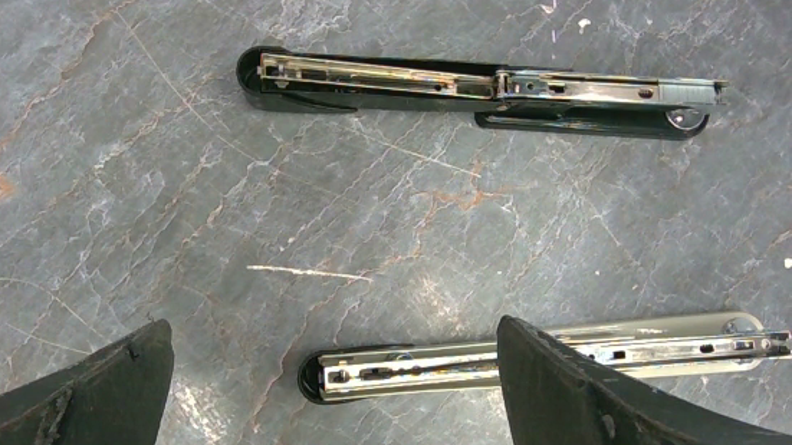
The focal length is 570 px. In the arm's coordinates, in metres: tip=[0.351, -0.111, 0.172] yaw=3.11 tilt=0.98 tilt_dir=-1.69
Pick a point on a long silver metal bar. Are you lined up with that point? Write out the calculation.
Long silver metal bar: at (720, 342)
Spot straight below the gripper: (297, 329)
Gap right in the image ~ 0.239 m
Gap up in the image ~ -0.010 m
Image right, in the arm's axes = (cos(yaw), sin(yaw)) = (cos(3.11), sin(3.11)) = (-1.000, 0.032)
Image up, in the arm's axes = (-sin(yaw), cos(yaw)) = (-0.032, -1.000)
Move = gap right * image right + gap up * image up = 0.239 * (-1.000, 0.032) + (-0.010) * (-0.032, -1.000) = (-0.239, 0.018) m
Goal = tip + move = (0.351, -0.111) + (-0.239, 0.018) = (0.112, -0.093) m
Length of the move = sqrt((-0.239)**2 + 0.018**2) = 0.240 m
Lined up (within 0.02 m)? 0.240 >= 0.02, so no
